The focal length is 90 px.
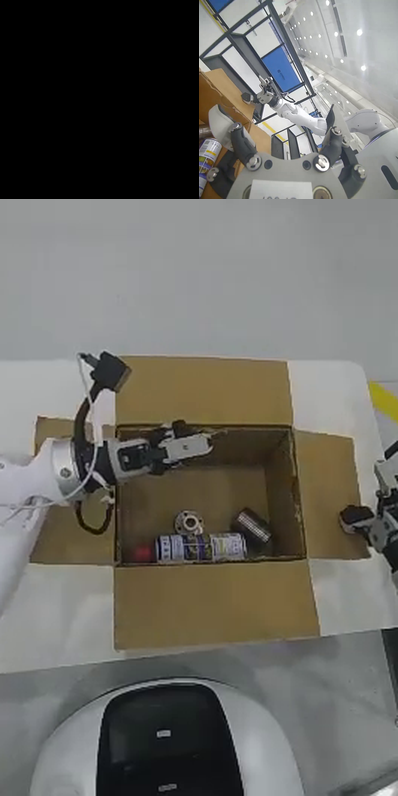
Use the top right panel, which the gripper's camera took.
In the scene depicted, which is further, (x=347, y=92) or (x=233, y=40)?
(x=347, y=92)

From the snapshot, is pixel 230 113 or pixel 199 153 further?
pixel 230 113

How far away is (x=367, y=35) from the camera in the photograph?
11.935 ft

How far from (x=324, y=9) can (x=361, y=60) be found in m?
2.91

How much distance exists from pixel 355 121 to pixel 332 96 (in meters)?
6.30

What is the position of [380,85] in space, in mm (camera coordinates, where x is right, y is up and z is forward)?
(3863, 651, 4456)

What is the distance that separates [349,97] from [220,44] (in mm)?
6076

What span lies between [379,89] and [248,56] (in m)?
5.87

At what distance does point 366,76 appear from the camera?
4.72 metres

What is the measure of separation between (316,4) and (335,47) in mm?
2211

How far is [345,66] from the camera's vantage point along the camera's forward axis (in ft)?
17.69

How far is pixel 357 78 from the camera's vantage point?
5.22 meters

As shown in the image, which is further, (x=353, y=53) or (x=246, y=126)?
(x=353, y=53)

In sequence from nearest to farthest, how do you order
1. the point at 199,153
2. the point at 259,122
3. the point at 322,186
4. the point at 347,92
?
the point at 322,186 → the point at 199,153 → the point at 259,122 → the point at 347,92

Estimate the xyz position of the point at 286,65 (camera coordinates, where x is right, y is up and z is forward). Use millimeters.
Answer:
(-365, 1057, 2792)

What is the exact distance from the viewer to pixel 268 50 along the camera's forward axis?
2479 mm

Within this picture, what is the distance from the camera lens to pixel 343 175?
0.07m

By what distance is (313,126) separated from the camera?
515 mm

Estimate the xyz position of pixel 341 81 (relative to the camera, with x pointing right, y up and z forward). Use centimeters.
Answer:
(277.7, 115.6, 616.5)

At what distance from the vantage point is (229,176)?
0.205 ft

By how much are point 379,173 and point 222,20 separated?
133.91 inches

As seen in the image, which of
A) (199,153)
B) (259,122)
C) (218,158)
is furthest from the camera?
(259,122)

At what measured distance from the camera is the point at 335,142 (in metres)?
0.07
